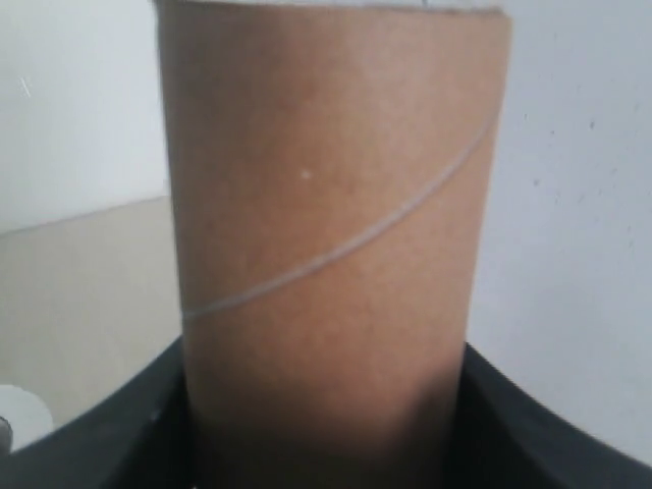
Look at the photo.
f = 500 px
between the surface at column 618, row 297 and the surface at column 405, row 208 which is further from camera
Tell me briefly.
That would be the surface at column 618, row 297.
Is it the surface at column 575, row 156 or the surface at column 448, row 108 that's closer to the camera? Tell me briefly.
The surface at column 448, row 108, it seems.
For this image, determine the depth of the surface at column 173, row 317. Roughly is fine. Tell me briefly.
Roughly 65 cm from the viewpoint.
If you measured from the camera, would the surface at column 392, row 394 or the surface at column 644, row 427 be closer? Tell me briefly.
Should be the surface at column 392, row 394.
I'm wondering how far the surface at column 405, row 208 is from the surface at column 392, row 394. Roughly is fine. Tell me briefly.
~3 cm
